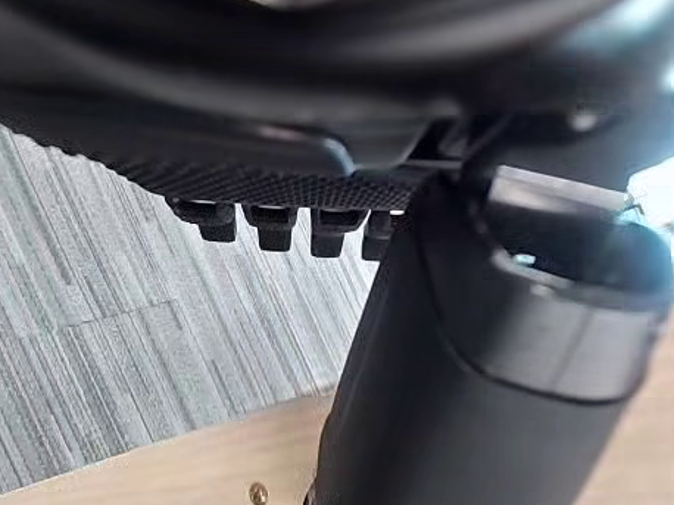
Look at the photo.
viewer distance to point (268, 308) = 114 cm.
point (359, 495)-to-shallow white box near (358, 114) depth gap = No shallow white box in this image.
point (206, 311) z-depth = 98 cm.
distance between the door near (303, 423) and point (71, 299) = No door visible.
